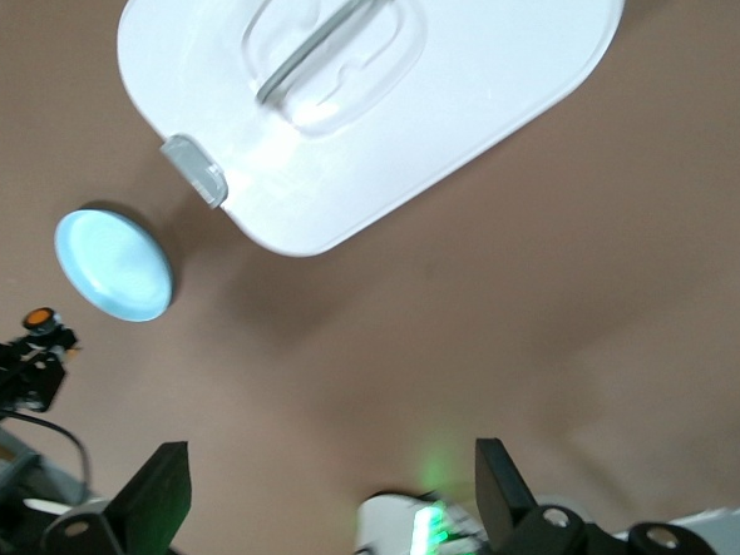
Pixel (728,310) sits 503 millimeters from the camera.
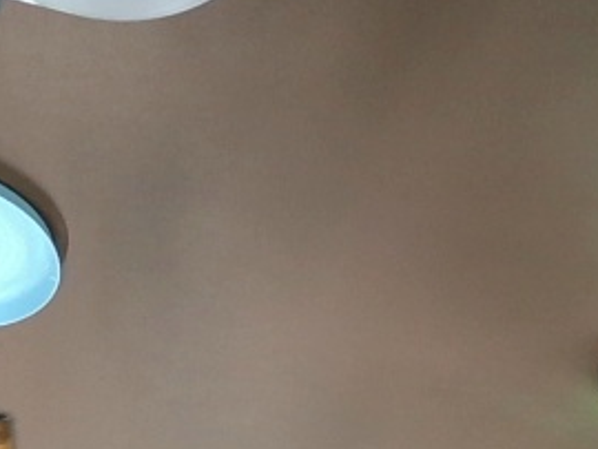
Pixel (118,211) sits 607 millimeters from the camera.
